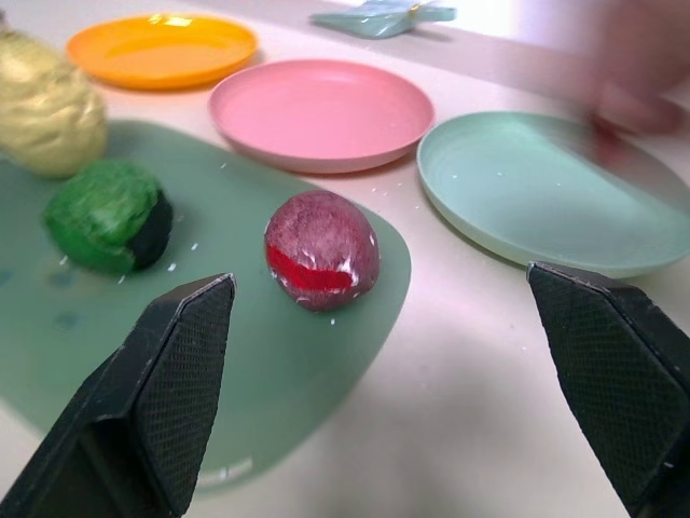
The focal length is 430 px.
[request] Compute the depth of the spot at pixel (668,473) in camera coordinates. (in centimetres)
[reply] ~6.1 cm
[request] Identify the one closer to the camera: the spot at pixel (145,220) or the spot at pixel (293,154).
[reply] The spot at pixel (145,220)
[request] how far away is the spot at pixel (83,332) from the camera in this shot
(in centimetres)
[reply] ~20.6 cm
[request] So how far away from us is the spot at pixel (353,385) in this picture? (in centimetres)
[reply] ~19.5 cm
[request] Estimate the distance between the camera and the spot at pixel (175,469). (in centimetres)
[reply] ~6.7 cm
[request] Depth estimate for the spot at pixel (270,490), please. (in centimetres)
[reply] ~16.1 cm
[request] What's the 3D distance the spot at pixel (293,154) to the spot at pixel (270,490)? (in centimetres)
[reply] ~21.7 cm
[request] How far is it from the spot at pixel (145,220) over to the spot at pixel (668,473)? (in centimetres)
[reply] ~21.9 cm
